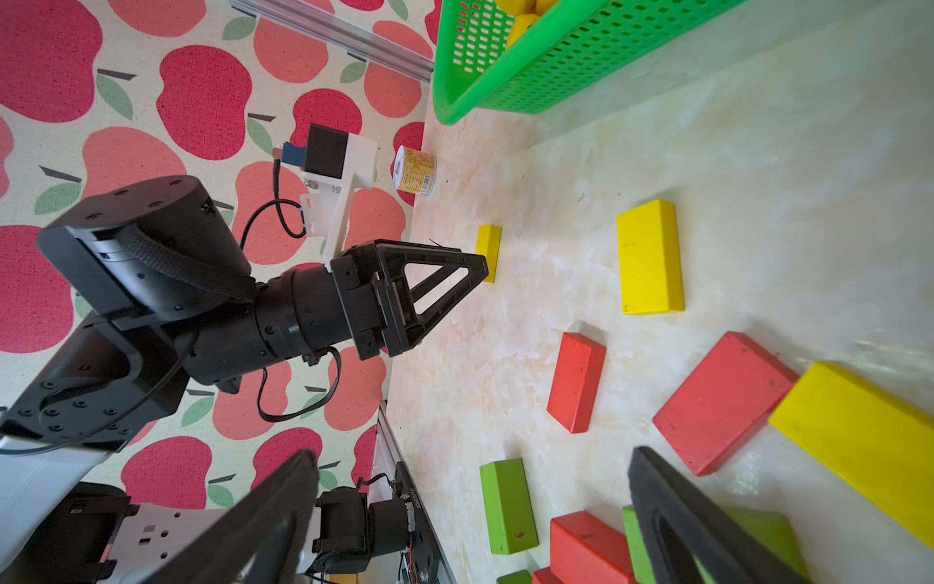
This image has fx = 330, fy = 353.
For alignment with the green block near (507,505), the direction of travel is right.
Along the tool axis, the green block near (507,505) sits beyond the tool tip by 10.1 cm.
